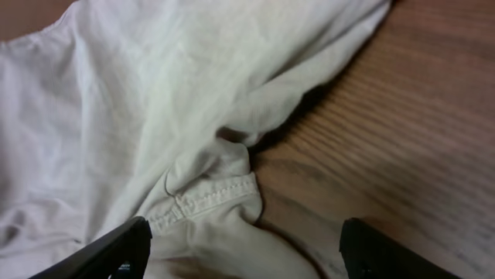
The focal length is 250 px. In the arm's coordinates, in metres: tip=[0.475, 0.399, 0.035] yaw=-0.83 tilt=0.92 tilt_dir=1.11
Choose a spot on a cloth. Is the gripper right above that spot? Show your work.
Cloth: at (151, 85)
Spot straight below the gripper: (275, 234)
Error right in the image ≈ -0.105 m
Error up in the image ≈ 0.119 m
Image right, in the arm's axes = (cos(yaw), sin(yaw)) = (cos(-0.83), sin(-0.83)) = (0.675, -0.738)
Image up, in the arm's axes = (-sin(yaw), cos(yaw)) = (0.738, 0.675)
Move = error right · image right + error up · image up = -0.105 · (0.675, -0.738) + 0.119 · (0.738, 0.675) = (0.017, 0.158) m
Target = tip + move = (0.475, 0.399) + (0.017, 0.158) = (0.492, 0.557) m
Length of the move = √(0.017² + 0.158²) = 0.159 m
Lined up (within 0.02 m)? 0.159 ≥ 0.02, so no
